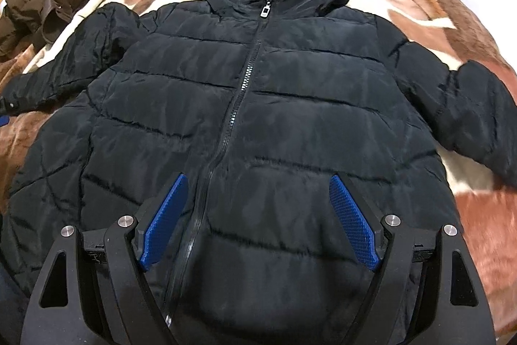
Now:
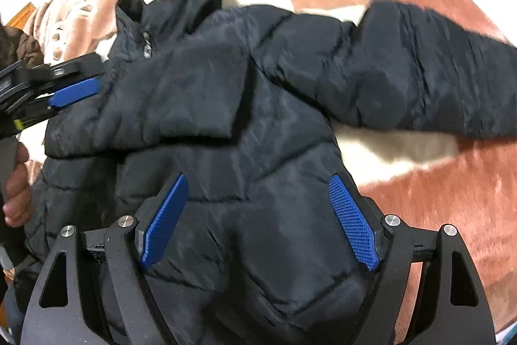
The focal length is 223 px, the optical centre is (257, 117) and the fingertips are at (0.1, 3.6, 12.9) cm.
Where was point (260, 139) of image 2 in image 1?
[397, 136]
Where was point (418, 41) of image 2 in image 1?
[496, 103]
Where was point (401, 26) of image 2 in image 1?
[488, 88]
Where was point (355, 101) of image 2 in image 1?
[458, 129]
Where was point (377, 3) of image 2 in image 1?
[470, 61]
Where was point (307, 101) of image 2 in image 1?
[424, 117]
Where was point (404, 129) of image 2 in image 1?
[476, 160]
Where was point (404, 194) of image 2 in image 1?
[464, 207]
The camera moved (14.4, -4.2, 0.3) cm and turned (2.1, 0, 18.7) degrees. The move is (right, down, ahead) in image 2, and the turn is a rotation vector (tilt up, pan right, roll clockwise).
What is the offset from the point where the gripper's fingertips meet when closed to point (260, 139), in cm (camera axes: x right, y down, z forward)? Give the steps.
In image 1: (397, 136)
Lens distortion: too large to triangulate
Depth ≈ 19.8 cm
Right of the camera = (x - centre x) × depth / focal length = (260 - 257) × 19.8 / 223 = 0.3 cm
Down from the camera = (y - centre y) × depth / focal length = (139 - 117) × 19.8 / 223 = 2.0 cm
Offset = (right, down, depth) - fingertips = (0.3, 2.0, 19.8) - (0.1, 3.6, 12.9) = (0.2, -1.6, 6.9) cm
Between the fingers? no
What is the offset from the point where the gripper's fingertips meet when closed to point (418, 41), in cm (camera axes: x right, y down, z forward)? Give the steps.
In image 1: (496, 103)
Lens distortion: too large to triangulate
Depth ≈ 16.3 cm
Right of the camera ≈ 15.5 cm
Down from the camera ≈ -7.3 cm
Offset = (right, down, depth) - fingertips = (15.5, -7.3, 16.3) - (0.1, 3.6, 12.9) = (15.4, -10.9, 3.4) cm
Between the fingers? no
